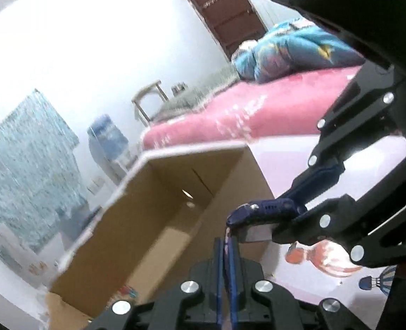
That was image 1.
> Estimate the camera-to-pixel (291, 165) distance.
12.4 inches.
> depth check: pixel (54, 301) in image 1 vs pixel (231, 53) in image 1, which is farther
Pixel (231, 53) in image 1.
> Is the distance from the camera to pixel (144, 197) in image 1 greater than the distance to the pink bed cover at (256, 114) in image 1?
No.
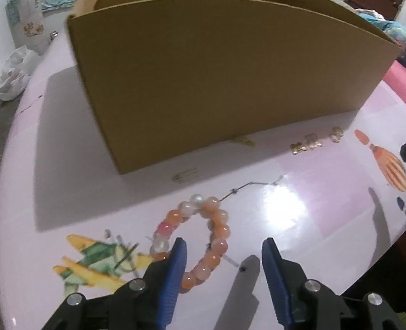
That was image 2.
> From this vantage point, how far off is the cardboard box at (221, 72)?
4.5 inches.
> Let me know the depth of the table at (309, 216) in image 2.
5.6 inches.
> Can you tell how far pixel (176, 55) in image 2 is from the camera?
3.8 inches.
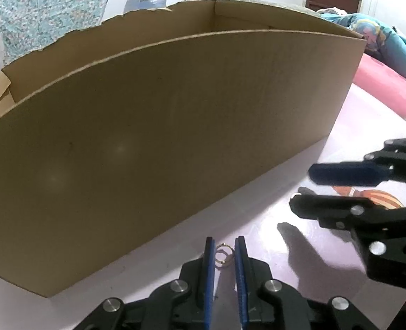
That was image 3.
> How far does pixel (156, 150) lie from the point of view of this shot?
3.3 inches.
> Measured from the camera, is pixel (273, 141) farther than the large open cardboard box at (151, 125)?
Yes.
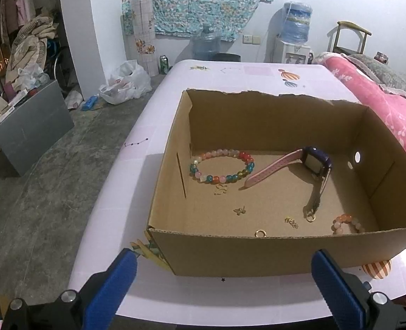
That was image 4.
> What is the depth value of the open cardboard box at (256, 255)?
6.4 inches.
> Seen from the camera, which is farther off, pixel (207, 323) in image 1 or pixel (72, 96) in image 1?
Pixel (72, 96) in image 1.
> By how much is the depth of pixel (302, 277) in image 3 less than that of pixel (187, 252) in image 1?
2.8 inches.
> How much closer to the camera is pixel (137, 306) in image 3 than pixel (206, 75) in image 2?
1.9 inches.
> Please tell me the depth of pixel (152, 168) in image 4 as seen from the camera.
13.8 inches.
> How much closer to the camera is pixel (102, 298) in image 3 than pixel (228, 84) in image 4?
18.6 inches.
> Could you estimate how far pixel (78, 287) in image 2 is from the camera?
4.1 inches.
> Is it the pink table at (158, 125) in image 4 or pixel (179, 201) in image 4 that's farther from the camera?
The pink table at (158, 125) in image 4.
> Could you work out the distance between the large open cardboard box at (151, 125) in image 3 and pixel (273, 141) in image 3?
3.5 inches.
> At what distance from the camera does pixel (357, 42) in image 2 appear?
4.7 inches.
